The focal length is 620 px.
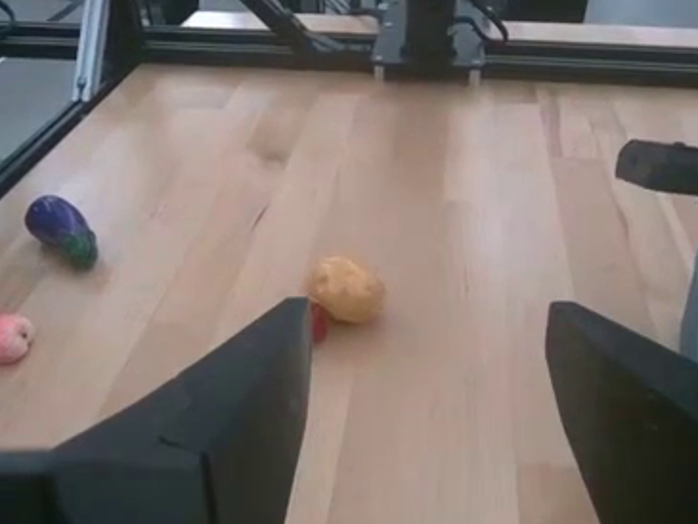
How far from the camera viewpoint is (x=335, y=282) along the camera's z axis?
39.1cm

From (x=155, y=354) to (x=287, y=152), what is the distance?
0.837 ft

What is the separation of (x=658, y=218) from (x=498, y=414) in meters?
0.244

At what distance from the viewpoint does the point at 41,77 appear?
860 mm

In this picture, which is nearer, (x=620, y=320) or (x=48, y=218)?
(x=620, y=320)

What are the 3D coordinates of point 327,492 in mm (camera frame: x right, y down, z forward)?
(-11, 118, 319)

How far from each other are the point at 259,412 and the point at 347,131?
0.549 meters

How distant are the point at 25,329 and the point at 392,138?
35.7 centimetres

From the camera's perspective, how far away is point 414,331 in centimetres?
40.3

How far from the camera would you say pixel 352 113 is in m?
0.638

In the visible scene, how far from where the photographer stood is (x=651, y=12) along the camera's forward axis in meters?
2.924

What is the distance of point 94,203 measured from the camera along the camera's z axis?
1.721 feet

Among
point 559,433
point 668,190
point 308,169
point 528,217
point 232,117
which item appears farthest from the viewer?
point 232,117

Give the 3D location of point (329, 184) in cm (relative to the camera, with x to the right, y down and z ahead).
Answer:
(-1.7, -6.8, 53.8)

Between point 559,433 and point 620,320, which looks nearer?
point 559,433

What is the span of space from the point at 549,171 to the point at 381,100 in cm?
20.7

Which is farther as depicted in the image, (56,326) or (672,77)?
(672,77)

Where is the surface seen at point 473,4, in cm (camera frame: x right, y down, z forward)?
(14.0, -29.0, 67.8)

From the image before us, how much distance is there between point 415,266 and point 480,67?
330 millimetres

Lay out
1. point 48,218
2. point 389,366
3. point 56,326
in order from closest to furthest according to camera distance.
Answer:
point 389,366 → point 56,326 → point 48,218

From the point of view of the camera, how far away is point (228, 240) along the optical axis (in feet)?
1.575

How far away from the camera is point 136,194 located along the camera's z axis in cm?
53.3

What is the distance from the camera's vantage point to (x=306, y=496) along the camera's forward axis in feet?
1.042
